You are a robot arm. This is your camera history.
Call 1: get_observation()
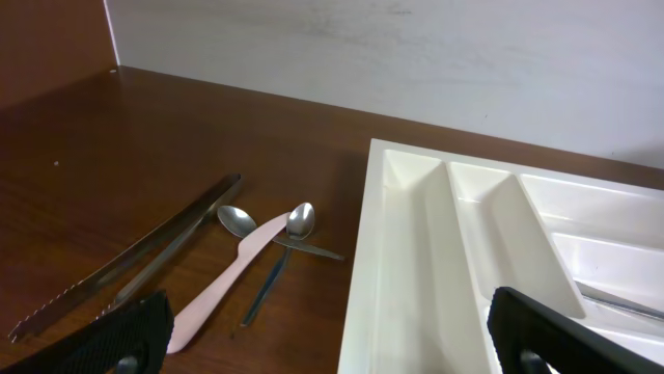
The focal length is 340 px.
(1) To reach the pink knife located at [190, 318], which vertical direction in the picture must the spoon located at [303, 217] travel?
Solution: down
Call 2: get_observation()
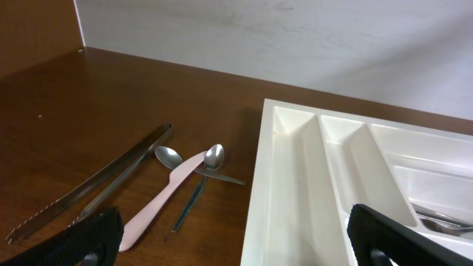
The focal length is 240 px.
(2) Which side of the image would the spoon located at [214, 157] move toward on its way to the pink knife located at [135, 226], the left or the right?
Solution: left
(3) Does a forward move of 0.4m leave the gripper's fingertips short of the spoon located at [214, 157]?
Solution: No
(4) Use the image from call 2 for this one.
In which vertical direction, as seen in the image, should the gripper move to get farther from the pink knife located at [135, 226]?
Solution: up
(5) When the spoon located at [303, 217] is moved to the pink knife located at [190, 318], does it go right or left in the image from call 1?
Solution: left
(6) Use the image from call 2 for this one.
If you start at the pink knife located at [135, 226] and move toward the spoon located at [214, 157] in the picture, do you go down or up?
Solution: up
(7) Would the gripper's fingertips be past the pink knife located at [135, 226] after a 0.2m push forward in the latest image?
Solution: Yes
